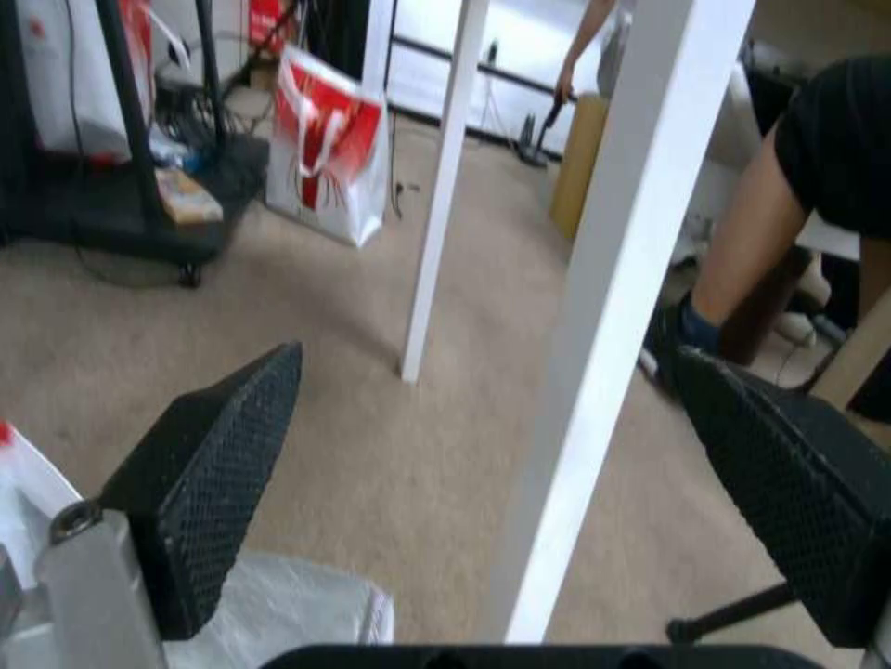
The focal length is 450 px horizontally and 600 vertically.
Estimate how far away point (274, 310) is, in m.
0.922
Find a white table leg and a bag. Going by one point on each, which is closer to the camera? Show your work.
White table leg: pixel (685, 40), depth: about 17.9 cm
Bag: pixel (329, 151), depth: about 114.6 cm
Compare the depths: 17.9 < 114.6
Closer: white table leg
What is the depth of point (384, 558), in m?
0.565
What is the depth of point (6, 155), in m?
0.805
